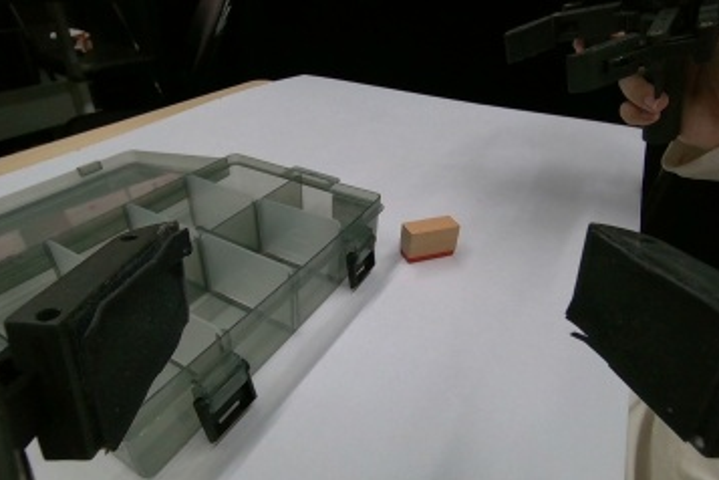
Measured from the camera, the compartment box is 27.7cm away.
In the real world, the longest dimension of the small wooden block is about 3.9cm.
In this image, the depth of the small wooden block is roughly 28.7cm.
